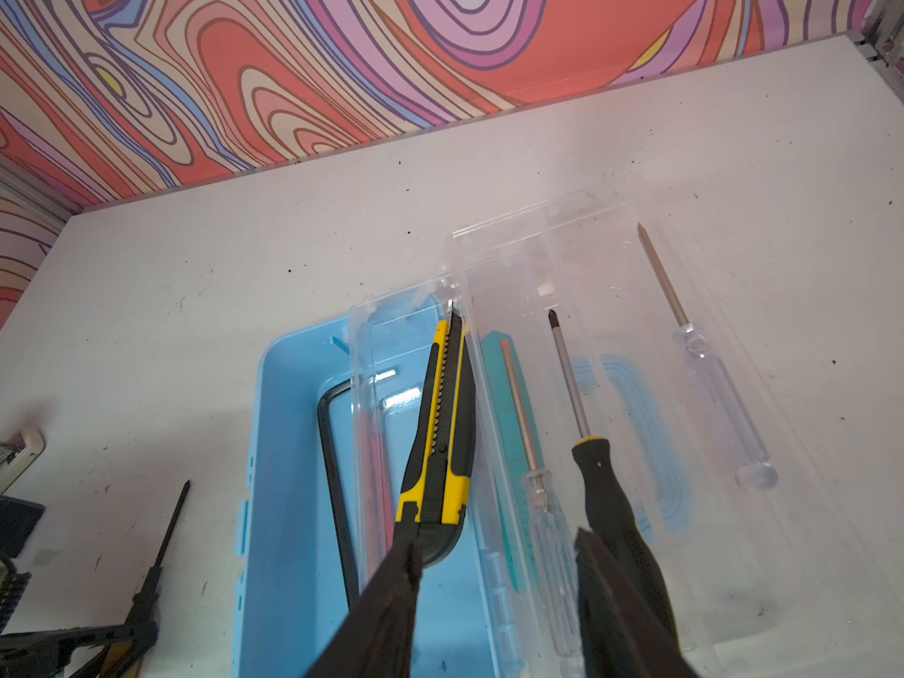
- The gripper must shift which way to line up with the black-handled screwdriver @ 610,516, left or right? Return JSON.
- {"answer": "right"}
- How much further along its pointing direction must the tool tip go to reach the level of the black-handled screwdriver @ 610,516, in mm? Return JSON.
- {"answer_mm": 47}
